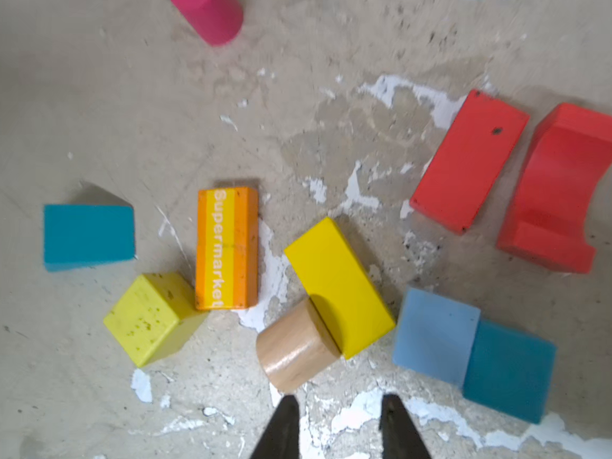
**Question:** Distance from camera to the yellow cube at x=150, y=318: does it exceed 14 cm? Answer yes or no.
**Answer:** Yes.

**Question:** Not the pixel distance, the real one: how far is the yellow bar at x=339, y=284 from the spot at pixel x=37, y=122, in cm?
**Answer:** 22.0 cm.

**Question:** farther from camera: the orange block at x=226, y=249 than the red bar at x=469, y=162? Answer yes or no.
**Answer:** Yes.

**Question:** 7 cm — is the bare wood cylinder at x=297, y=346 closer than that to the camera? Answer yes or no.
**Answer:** No.

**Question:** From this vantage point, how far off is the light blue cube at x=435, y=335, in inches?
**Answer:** 5.6 in.

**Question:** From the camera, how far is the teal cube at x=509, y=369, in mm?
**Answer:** 133 mm.

